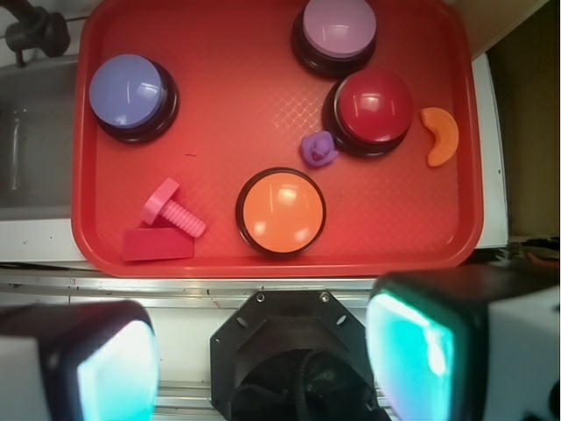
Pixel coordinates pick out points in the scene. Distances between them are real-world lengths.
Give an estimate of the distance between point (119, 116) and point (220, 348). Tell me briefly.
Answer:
The distance is about 235 millimeters.
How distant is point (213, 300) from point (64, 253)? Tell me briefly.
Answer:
My estimate is 163 millimeters.
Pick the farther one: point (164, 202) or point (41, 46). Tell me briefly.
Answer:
I'd go with point (41, 46).
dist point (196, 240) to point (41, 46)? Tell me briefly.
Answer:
approx 278 millimeters
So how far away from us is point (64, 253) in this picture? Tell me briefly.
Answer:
I'd say 289 millimeters.
